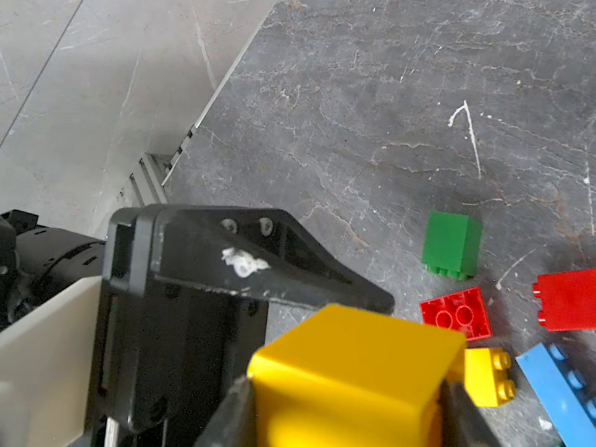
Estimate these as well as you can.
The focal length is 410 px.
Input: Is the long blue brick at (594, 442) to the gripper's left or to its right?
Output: right
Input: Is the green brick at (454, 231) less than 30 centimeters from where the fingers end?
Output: yes
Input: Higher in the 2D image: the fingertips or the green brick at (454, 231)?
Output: the green brick at (454, 231)
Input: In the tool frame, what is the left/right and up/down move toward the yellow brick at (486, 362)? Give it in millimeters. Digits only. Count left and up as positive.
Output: -83, -138
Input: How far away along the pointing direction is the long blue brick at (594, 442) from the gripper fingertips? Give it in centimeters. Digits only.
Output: 7.7
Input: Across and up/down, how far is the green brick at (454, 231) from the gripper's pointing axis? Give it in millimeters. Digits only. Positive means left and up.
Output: -70, -90
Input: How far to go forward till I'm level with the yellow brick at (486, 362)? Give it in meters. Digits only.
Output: 0.124
